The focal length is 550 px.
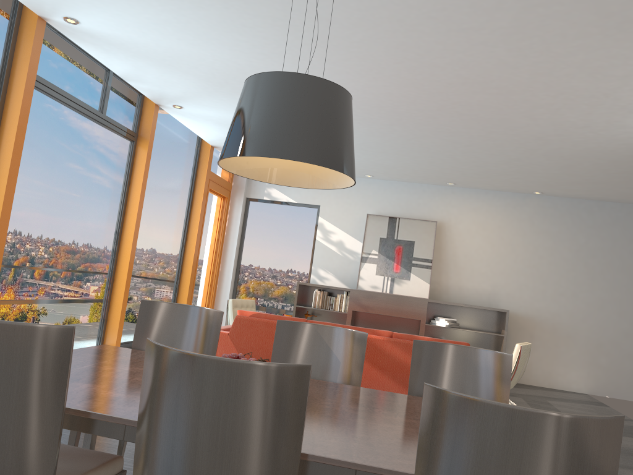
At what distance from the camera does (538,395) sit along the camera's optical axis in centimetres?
793

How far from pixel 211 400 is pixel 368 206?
850 centimetres

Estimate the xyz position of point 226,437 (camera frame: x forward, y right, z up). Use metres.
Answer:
(1.36, -0.22, -0.51)

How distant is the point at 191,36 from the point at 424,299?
5595 mm

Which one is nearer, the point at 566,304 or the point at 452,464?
the point at 452,464

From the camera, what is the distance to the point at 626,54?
4037 mm

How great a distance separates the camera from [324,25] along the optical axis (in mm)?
4225

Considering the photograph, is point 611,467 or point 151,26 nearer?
point 611,467

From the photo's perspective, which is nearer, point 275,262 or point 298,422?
point 298,422

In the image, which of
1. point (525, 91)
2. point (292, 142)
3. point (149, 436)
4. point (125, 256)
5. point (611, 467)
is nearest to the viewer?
point (611, 467)

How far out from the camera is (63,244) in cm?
575

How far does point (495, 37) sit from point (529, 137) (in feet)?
8.24

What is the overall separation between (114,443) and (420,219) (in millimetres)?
6976

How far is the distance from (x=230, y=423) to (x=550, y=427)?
75 centimetres

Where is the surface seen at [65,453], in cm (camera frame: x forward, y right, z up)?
(191, -87, -77)

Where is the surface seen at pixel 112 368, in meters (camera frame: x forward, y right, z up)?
(2.30, -0.86, -0.57)

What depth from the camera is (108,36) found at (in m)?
4.98

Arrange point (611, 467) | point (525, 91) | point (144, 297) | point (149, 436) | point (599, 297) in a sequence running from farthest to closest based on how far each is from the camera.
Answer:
1. point (599, 297)
2. point (144, 297)
3. point (525, 91)
4. point (149, 436)
5. point (611, 467)

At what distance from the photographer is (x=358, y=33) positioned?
4.27 meters

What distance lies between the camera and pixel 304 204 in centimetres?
998

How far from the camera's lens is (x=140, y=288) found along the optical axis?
7.48 metres

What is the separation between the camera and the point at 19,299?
17.0ft

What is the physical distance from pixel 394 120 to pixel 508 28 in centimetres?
247
